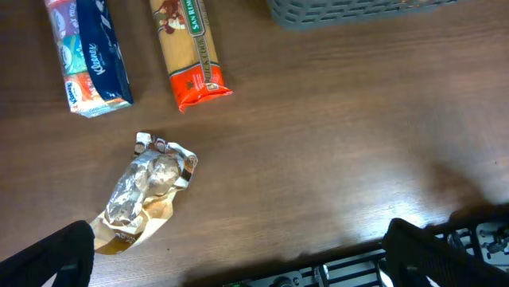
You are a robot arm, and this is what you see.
Along its longest axis, the wrapper @ (157, 174) measures 17.7 centimeters.
The width of the wrapper @ (157, 174) is 9.0 centimeters.
The wrapper @ (157, 174) and the packet @ (98, 91) are 14.2 centimeters apart.
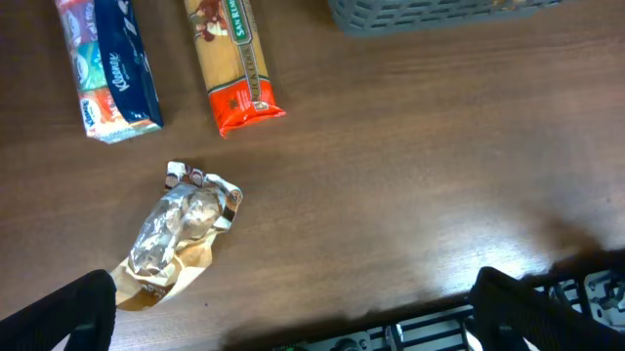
The packet @ (118, 98) and the wrapper @ (191, 214) are 15.5 centimeters apart.
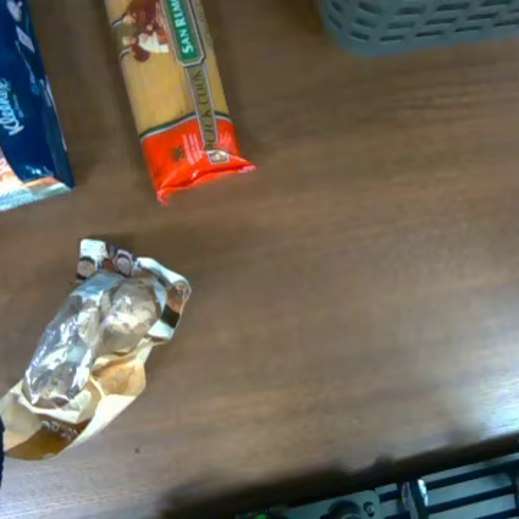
The packet @ (160, 33) and the wrapper @ (116, 319) are 24.7 centimeters apart.
